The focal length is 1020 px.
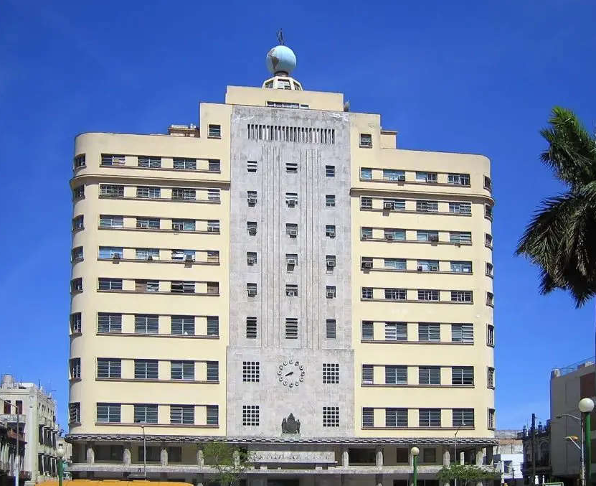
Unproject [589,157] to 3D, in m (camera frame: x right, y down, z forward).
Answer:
(11.01, -3.22, 38.35)

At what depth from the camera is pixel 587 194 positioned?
37182 mm

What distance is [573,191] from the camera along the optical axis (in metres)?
38.4

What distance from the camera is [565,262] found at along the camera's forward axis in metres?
37.5

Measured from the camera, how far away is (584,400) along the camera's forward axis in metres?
32.4

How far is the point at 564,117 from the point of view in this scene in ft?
127

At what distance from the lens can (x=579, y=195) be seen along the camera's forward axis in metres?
38.0

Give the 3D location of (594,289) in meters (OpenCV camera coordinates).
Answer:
(11.17, 1.75, 38.23)

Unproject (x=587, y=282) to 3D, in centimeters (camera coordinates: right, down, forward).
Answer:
(1091, 149, 3826)

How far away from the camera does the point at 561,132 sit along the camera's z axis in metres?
38.4

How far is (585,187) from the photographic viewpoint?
37.2m

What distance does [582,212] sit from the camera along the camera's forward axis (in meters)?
37.3
